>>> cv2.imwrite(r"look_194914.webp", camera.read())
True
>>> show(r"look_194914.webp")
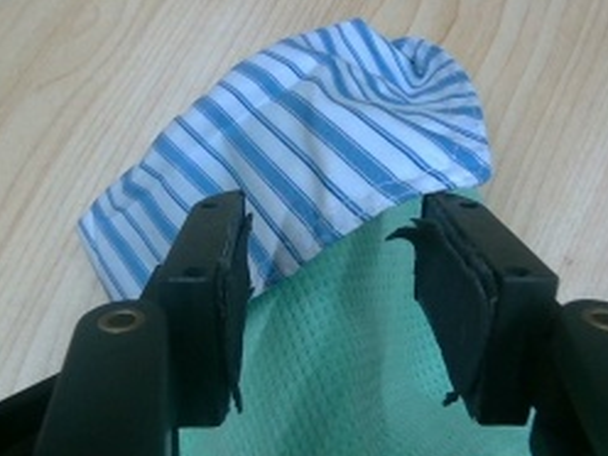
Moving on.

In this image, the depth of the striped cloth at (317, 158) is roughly 5.5 in.
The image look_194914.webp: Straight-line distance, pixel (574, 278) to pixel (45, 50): 8.2 in.
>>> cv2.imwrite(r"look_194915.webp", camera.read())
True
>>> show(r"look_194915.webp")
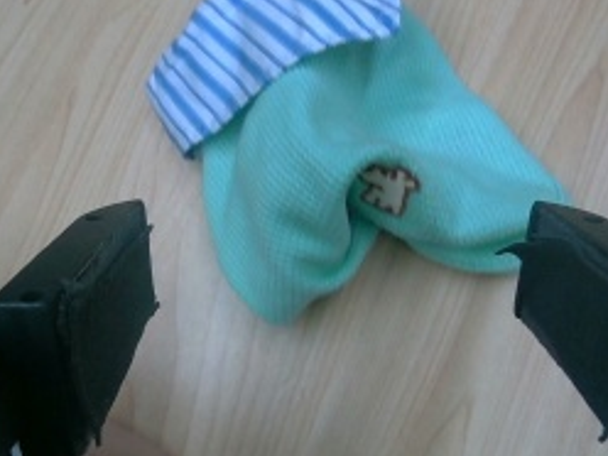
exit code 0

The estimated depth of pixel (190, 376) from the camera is 8.6 in.
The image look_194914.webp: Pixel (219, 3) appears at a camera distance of 8.1 in.
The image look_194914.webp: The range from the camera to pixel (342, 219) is 5.0 in.
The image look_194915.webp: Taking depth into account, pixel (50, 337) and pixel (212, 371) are 6.1 in apart.
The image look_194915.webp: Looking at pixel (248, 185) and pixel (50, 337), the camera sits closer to pixel (50, 337).
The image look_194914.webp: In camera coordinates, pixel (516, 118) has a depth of 7.3 in.
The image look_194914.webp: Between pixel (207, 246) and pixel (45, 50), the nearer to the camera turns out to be pixel (207, 246).
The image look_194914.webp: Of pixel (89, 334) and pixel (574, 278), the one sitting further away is pixel (574, 278).
